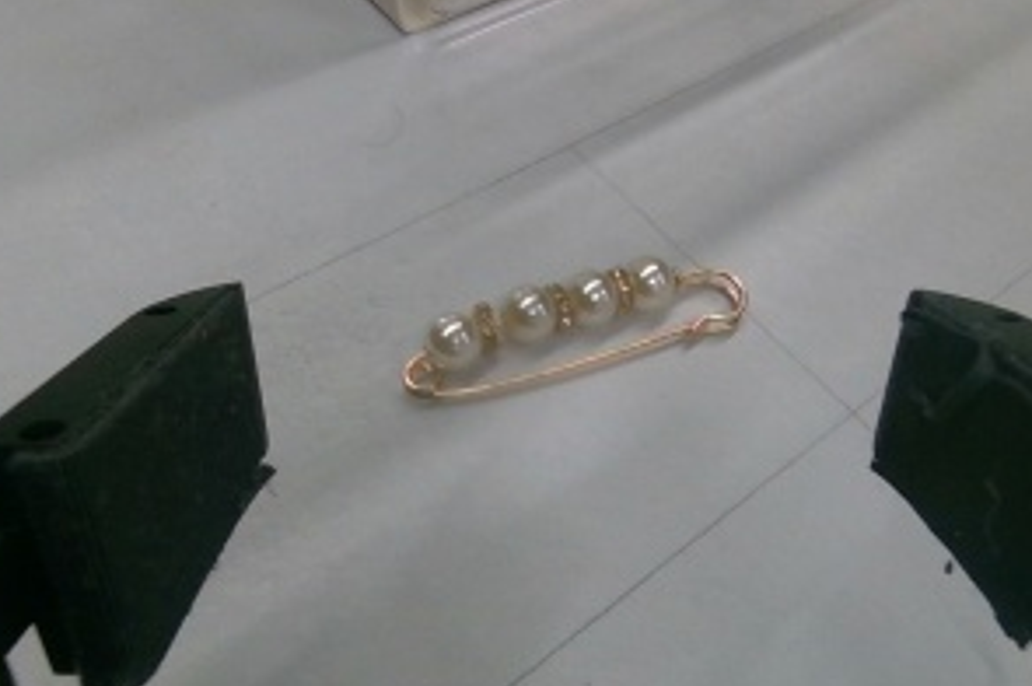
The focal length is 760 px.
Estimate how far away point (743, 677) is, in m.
0.127
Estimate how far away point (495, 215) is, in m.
0.176
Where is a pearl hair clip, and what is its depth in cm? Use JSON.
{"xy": [543, 309], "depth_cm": 15.3}
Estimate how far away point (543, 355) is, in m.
0.156
